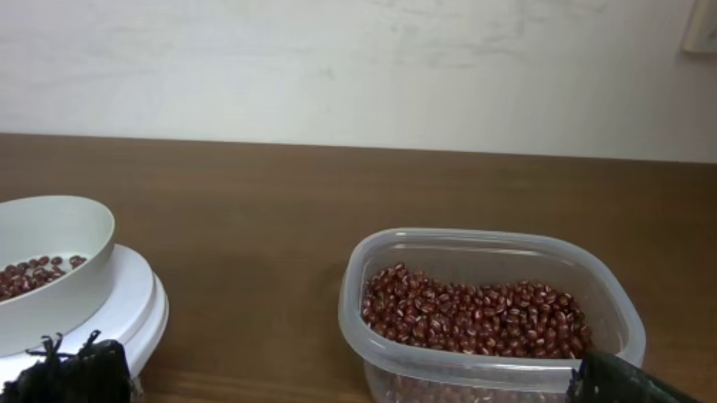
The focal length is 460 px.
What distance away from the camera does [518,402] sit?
0.244m

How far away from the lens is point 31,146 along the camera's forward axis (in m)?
0.621

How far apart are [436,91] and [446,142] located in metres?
0.072

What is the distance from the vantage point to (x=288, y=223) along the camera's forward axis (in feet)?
1.518

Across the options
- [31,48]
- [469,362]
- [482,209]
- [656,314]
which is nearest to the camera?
[469,362]

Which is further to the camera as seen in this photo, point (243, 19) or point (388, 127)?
point (388, 127)

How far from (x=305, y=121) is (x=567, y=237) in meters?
0.355

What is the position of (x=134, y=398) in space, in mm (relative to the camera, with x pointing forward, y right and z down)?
(276, -135, 119)

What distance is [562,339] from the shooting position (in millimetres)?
274

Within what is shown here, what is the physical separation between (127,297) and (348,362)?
15.5 cm

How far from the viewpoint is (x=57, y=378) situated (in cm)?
7.3

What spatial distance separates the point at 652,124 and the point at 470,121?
0.230 metres

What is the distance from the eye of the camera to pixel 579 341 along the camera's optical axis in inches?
10.67

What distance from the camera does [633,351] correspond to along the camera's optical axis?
9.03 inches

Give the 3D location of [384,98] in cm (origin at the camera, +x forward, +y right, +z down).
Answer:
(59.9, 3.3, -13.4)

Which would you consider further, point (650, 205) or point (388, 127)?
point (388, 127)

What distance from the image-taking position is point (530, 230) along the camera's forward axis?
1.507 ft

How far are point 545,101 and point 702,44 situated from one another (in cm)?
17.8

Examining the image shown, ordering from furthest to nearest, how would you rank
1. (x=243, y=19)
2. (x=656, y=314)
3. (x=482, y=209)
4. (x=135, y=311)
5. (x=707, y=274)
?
(x=243, y=19), (x=482, y=209), (x=707, y=274), (x=656, y=314), (x=135, y=311)

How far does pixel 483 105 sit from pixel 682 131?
258 mm

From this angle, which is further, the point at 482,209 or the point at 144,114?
the point at 144,114

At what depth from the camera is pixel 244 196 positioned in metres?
0.508

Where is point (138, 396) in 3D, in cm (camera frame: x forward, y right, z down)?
(28.0, -13.4, 11.9)
